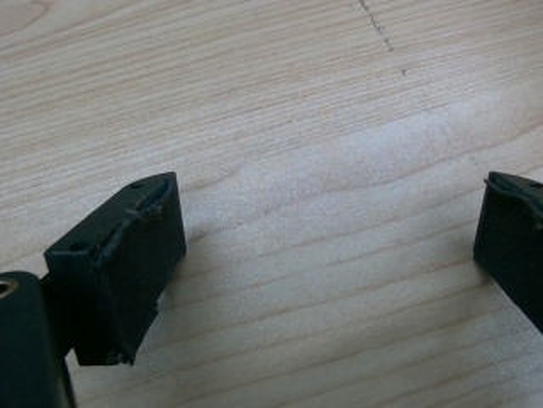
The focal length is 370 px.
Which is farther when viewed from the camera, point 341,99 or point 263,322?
point 341,99

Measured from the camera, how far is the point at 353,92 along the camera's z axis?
0.118m

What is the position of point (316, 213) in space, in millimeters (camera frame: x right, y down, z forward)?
(13, 3, 101)

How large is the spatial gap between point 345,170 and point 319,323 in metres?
0.044

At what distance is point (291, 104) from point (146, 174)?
49 millimetres

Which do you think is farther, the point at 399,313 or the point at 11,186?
the point at 11,186

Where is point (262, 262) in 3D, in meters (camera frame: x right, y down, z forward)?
(-0.002, 0.015, 0.096)

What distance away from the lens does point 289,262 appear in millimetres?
96

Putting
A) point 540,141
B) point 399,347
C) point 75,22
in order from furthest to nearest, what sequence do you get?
point 75,22, point 540,141, point 399,347

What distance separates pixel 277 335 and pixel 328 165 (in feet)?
0.161

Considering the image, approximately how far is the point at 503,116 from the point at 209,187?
0.094 meters

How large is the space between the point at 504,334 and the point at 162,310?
0.085 metres

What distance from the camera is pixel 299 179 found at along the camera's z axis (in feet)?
0.347

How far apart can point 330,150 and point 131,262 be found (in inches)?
2.55

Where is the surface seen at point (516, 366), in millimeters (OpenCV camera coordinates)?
(58, 39, 82)

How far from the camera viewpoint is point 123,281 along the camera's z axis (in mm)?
65

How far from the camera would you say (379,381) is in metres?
0.083

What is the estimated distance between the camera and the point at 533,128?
0.355 feet

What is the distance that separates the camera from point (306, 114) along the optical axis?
0.378ft

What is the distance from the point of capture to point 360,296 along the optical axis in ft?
0.299

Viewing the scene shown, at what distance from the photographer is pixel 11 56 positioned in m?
0.132

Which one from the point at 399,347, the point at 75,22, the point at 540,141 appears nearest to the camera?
the point at 399,347
